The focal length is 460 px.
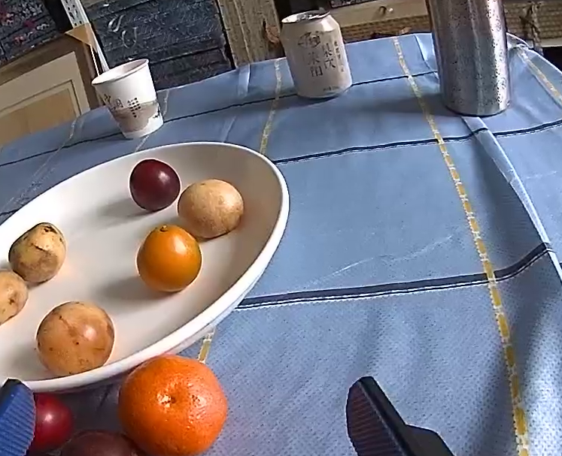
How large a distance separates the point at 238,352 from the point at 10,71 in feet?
4.822

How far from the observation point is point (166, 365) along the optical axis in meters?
0.186

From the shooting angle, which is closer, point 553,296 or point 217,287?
point 553,296

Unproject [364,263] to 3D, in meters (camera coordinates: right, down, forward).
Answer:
(0.050, 0.020, 0.271)

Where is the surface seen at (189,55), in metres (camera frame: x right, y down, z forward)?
(-0.265, -0.538, 1.343)

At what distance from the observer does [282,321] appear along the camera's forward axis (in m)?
0.248

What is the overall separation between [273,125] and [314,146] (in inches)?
3.03

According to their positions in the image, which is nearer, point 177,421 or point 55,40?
point 177,421

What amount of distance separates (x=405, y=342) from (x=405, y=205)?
116mm

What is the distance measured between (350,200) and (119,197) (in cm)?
19.8

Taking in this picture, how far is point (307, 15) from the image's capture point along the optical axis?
0.469 meters

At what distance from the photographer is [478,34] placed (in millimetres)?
353

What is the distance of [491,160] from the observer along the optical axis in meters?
0.322

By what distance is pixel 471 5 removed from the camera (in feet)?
1.114

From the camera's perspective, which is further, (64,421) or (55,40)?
(55,40)

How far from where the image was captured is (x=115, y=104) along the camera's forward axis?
1.683 feet

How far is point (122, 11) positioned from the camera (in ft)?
4.130

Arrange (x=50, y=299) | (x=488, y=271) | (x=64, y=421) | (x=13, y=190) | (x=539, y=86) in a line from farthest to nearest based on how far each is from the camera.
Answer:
(x=13, y=190) > (x=539, y=86) > (x=50, y=299) > (x=488, y=271) > (x=64, y=421)

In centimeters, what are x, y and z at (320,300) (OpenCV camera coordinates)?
(2.2, 4.0, 25.5)

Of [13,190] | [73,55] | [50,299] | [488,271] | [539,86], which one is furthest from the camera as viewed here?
[73,55]

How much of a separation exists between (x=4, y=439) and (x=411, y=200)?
282 mm

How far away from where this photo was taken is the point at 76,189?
38.4cm

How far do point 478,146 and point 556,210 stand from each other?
0.314ft
